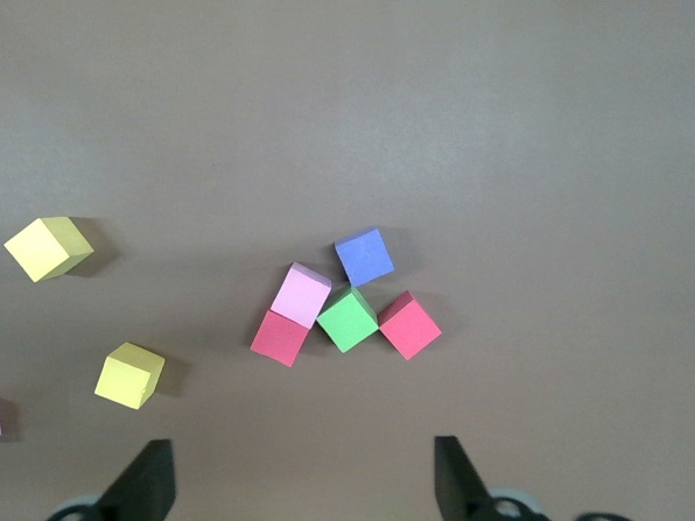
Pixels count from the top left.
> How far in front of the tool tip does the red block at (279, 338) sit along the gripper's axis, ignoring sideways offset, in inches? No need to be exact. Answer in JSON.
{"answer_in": 17}
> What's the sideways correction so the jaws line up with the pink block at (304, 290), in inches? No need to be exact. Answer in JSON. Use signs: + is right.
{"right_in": -1}
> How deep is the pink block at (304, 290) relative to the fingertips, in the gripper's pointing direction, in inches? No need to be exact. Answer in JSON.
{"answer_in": 17}
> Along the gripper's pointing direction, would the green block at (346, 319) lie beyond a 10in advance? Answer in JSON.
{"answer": true}
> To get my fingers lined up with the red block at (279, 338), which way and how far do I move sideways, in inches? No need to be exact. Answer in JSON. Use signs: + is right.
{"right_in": -2}
